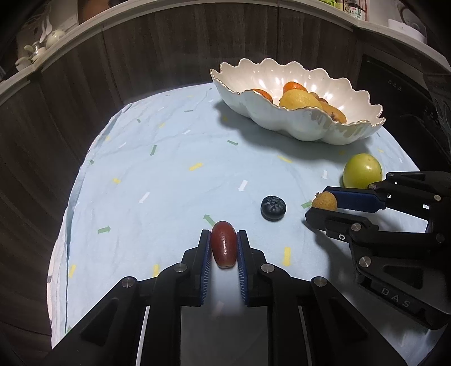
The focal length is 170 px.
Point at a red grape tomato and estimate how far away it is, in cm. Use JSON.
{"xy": [223, 243], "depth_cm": 11.0}
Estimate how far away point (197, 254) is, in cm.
9.3
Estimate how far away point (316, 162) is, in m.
0.183
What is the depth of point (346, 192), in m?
0.116
